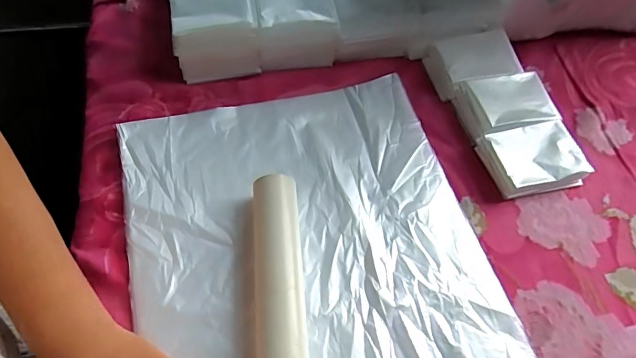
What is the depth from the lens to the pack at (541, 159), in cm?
41.7
